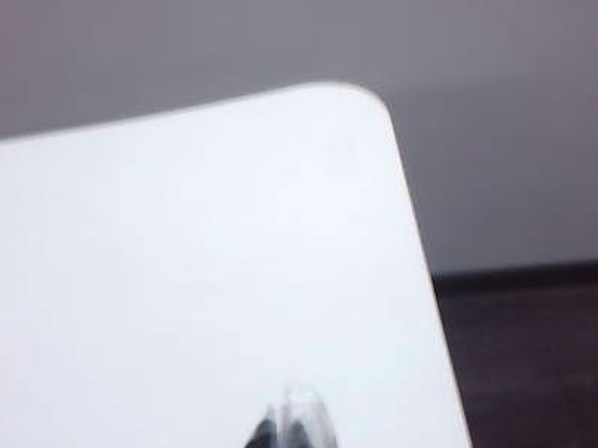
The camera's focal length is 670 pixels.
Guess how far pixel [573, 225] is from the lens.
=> ~1.027 metres
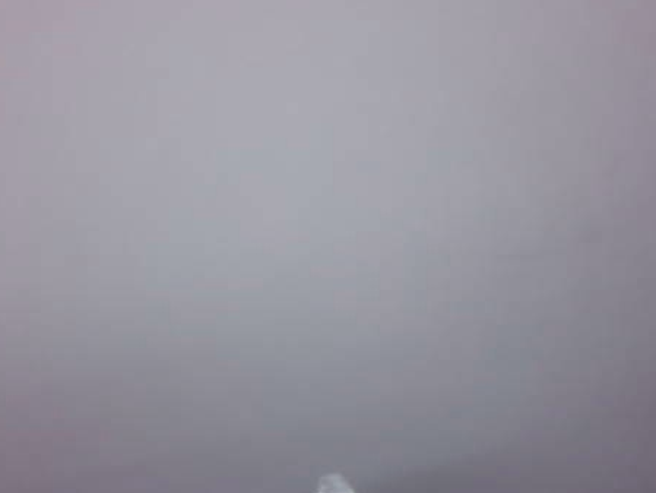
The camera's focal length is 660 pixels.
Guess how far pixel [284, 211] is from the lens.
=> ~0.772 metres
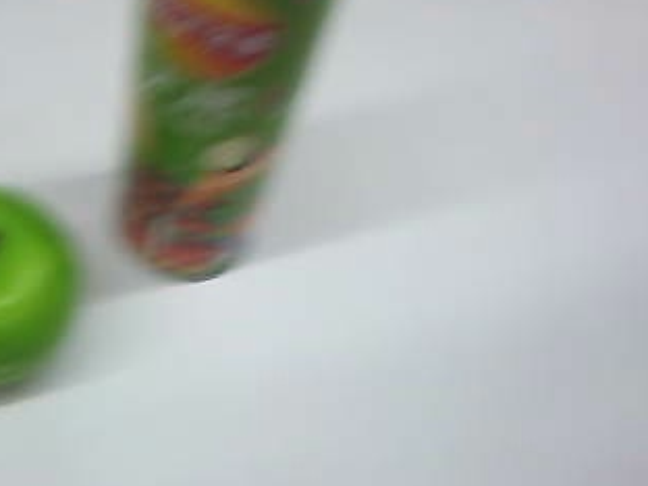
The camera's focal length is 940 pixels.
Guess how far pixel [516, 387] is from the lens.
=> ~0.451 metres
